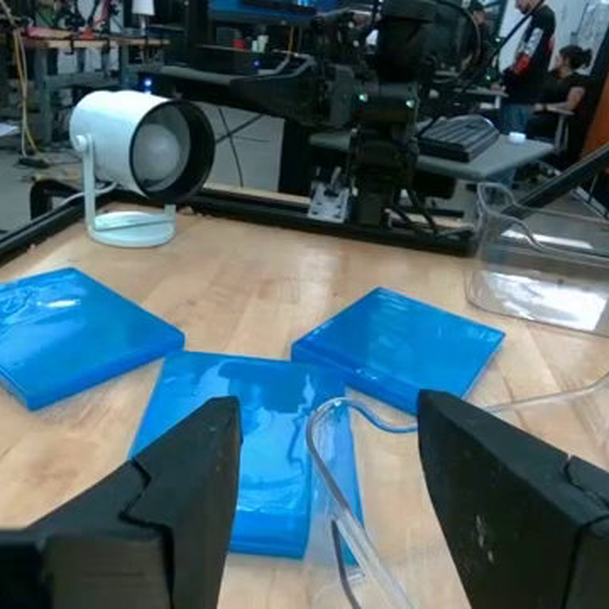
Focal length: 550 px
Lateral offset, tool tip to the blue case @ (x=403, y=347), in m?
Close to 0.101 m to the right.
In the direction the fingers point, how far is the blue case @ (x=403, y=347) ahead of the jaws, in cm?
Around 34.3 cm forward.
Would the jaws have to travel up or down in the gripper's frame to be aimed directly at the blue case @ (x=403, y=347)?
Move down.
